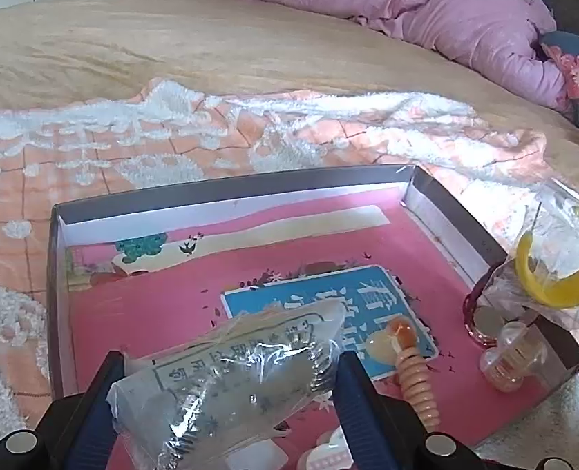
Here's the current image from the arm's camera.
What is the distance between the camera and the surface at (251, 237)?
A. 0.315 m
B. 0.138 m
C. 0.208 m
A. 0.315 m
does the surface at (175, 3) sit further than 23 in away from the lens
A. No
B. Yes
B. Yes
